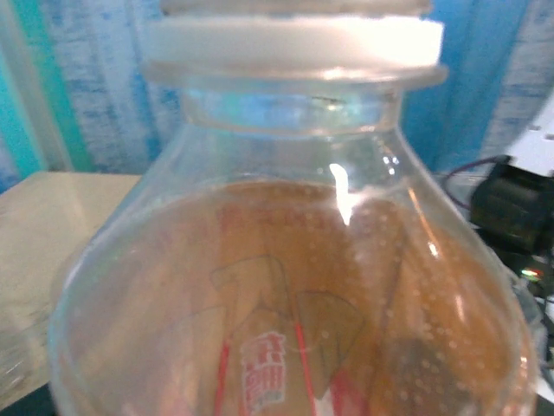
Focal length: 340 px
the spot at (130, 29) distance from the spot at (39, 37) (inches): 7.1
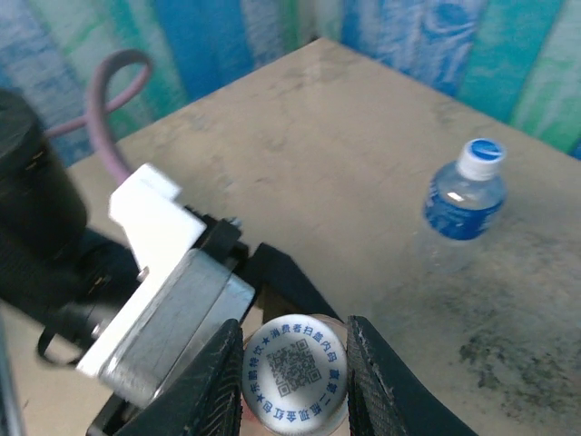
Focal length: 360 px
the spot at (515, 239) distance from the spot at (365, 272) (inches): 7.1
